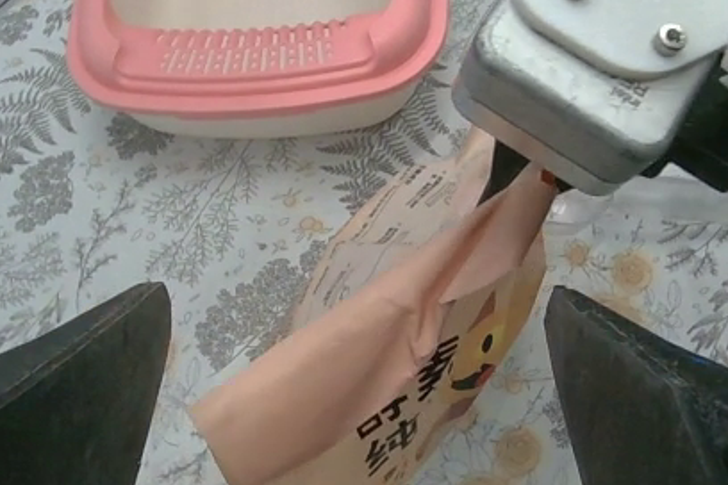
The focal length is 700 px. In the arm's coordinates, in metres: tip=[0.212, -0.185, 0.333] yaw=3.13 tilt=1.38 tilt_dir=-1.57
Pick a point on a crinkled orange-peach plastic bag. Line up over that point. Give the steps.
Crinkled orange-peach plastic bag: at (416, 304)
Spot straight below the gripper: (368, 359)
Error right in the picture ≈ 0.012 m
Error up in the picture ≈ 0.012 m
Picture right, in the arm's axes = (cos(yaw), sin(yaw)) = (cos(3.13), sin(3.13)) = (-1.000, 0.012)
Picture up, in the arm's axes = (-sin(yaw), cos(yaw)) = (-0.012, -1.000)
Move = error right × picture right + error up × picture up = 0.012 × (-1.000, 0.012) + 0.012 × (-0.012, -1.000) = (-0.012, -0.012) m
New position = tip + move = (0.212, -0.185) + (-0.012, -0.012) = (0.200, -0.197) m
Length of the move = √((-0.012)² + (-0.012)²) = 0.017 m
Lined up to begin with (within 0.02 m)? 0.017 < 0.02, so yes
